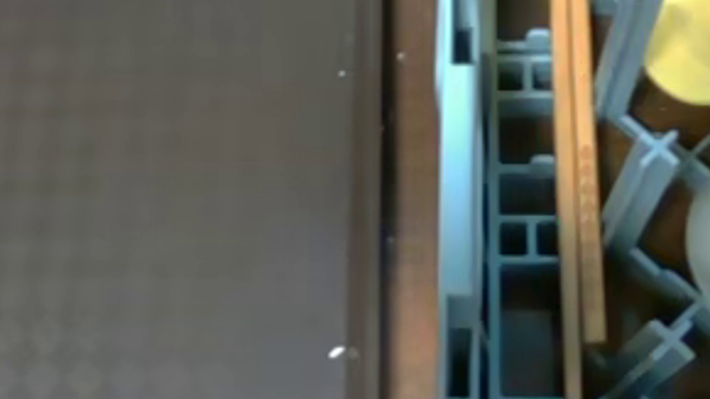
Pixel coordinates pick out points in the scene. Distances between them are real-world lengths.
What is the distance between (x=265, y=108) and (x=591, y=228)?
0.143m

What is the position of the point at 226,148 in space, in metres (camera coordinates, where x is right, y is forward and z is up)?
(-0.051, 0.332, 0.020)

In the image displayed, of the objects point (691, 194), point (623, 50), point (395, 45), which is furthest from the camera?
point (395, 45)

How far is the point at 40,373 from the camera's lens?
0.309 meters

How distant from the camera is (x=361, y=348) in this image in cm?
29.2

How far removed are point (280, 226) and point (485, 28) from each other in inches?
4.30

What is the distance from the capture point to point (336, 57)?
339 millimetres

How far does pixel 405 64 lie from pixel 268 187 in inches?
2.99

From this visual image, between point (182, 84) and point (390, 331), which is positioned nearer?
point (390, 331)

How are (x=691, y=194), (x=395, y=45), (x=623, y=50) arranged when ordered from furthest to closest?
(x=395, y=45) → (x=691, y=194) → (x=623, y=50)

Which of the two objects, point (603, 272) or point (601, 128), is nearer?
point (603, 272)

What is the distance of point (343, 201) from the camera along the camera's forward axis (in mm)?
315

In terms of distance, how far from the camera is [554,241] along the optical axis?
11.09 inches

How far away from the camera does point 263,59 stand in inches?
13.56

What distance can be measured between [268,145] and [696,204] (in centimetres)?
16.7

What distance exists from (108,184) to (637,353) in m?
0.217

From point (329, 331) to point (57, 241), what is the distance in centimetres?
11.8

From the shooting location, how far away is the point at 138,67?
352 millimetres

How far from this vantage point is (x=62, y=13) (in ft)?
1.206

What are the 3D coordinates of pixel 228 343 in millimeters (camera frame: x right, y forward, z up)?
(-47, 302, -55)

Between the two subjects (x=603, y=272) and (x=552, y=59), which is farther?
(x=552, y=59)

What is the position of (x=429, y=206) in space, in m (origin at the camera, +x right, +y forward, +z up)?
(0.030, 0.309, -0.003)

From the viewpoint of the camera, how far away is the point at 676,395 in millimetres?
268
